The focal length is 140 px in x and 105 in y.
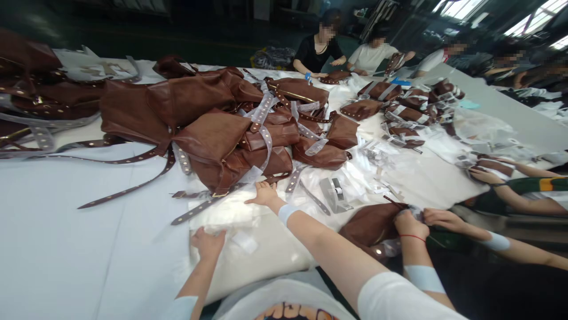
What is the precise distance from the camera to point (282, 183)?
2.272 ft

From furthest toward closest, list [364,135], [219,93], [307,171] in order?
[364,135] → [307,171] → [219,93]

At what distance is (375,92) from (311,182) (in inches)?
52.32

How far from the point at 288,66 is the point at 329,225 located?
109.39 inches

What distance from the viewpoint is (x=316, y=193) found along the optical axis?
2.281 feet

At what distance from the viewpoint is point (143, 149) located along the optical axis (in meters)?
0.603

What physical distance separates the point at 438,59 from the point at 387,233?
3.025m

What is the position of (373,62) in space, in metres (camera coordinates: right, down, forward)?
(1.069, -1.668, 1.785)

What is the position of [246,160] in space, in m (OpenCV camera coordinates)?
(-0.201, -0.005, 0.645)

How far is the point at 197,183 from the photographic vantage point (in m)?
0.637

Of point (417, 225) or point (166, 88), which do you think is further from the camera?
point (166, 88)

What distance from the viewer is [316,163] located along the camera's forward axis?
73.0 cm

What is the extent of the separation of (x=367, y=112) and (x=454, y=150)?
0.885 metres

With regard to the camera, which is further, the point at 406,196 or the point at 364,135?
the point at 364,135

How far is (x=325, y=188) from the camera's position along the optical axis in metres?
0.694

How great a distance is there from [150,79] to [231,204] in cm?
135.0

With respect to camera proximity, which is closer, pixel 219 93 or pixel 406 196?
pixel 219 93

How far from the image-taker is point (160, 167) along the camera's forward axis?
23.44 inches

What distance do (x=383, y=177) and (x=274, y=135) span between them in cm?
74.1

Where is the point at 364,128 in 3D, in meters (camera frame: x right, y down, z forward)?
(0.599, -0.343, 1.126)

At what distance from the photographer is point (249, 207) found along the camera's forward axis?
1.859 ft

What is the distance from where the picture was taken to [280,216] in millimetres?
412

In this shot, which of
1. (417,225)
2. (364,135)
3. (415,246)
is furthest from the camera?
(364,135)
